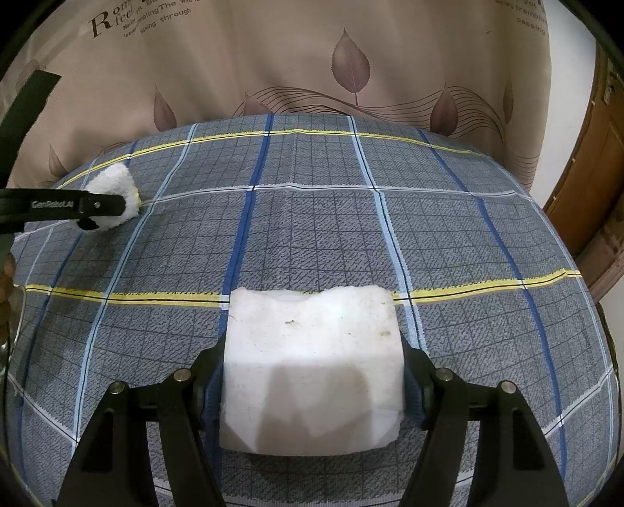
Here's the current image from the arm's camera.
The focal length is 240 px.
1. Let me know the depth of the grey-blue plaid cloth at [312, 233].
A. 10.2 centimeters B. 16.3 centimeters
B
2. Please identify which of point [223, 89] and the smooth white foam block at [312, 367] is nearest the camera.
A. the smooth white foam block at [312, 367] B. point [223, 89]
A
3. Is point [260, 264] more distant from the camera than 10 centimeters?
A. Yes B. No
A
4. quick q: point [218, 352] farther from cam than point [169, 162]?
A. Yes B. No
B
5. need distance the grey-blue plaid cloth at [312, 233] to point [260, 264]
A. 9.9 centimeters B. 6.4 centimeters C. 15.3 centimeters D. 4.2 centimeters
D
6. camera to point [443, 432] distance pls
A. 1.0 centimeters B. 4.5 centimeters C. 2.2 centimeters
B
